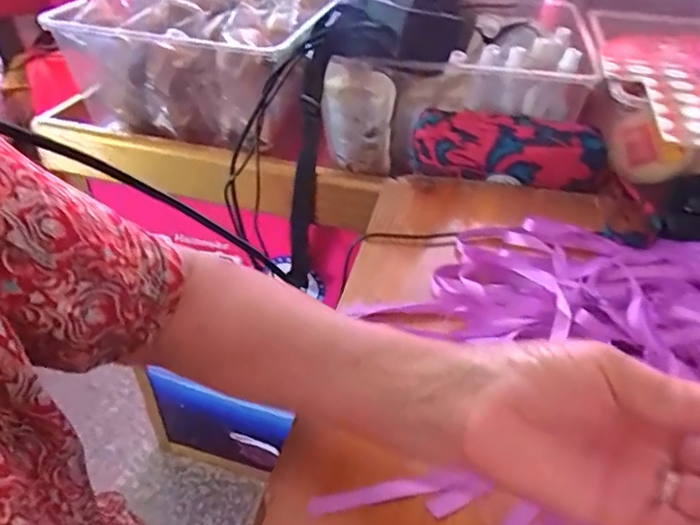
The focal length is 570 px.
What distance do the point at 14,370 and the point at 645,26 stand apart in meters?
0.765

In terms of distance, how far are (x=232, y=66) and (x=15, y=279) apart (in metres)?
0.435

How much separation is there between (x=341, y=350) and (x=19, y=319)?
0.150 m

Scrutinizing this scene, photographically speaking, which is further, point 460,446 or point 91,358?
point 91,358

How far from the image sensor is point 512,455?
24.6cm

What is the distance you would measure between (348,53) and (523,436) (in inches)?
18.25

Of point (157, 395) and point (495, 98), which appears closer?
point (495, 98)

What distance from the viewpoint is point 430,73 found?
577 mm

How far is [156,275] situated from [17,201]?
8.9 cm

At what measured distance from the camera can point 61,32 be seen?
65.1 centimetres

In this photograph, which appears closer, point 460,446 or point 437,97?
point 460,446

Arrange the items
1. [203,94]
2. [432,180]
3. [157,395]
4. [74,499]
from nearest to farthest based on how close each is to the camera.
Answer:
1. [74,499]
2. [432,180]
3. [203,94]
4. [157,395]

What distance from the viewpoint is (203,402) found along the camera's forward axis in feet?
3.347

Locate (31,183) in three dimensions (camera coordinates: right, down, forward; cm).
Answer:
(-14.0, -3.5, 24.8)

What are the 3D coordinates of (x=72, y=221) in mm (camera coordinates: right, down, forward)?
(-130, -19, 266)

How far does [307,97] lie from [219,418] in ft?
2.196

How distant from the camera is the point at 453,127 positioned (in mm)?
542

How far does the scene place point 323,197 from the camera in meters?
0.642

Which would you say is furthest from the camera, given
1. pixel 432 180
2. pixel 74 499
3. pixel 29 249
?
pixel 432 180

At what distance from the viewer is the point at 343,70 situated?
1.961ft

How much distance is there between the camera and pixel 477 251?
451 mm

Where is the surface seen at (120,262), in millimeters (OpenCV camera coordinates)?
(-118, 0, 290)

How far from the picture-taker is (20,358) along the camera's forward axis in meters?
0.248
